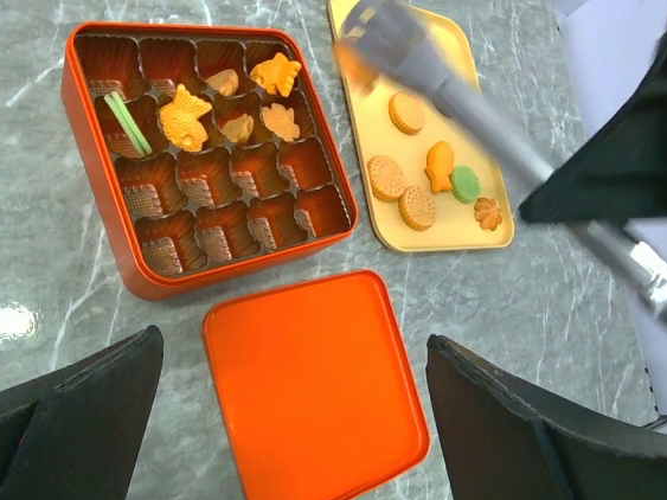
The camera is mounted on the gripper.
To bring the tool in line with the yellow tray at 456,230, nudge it right.
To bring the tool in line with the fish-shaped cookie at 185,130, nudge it left.
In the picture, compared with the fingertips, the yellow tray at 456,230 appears higher.
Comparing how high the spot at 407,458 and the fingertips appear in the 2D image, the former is lower.
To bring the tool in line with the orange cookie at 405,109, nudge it right.
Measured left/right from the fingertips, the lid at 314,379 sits 0.7 centimetres right.
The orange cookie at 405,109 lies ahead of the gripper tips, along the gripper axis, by 39.9 centimetres.
